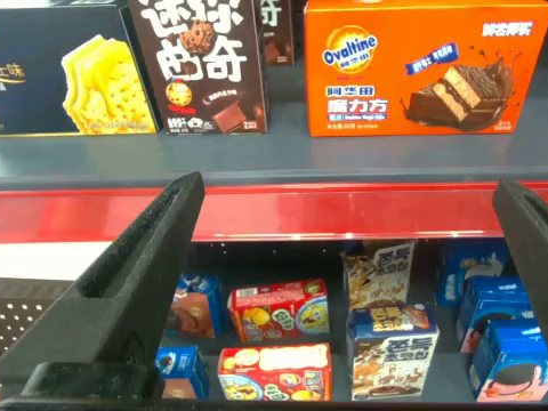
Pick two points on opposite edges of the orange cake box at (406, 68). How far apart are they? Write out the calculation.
Real size ≈ 15.9 cm
Endpoints: (306, 68), (533, 68)
Size in the image = 533 - 306 = 227 px
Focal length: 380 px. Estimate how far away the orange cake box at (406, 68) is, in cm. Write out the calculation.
Depth = focal length * real size / size in the image = 380 * 15.9 / 227 = 26.6 cm
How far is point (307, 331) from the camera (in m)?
0.563
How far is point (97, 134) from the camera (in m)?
0.314
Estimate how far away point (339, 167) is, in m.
0.262
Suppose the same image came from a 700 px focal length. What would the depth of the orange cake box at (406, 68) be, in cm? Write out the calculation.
Depth = focal length * real size / size in the image = 700 * 15.9 / 227 = 49.0 cm
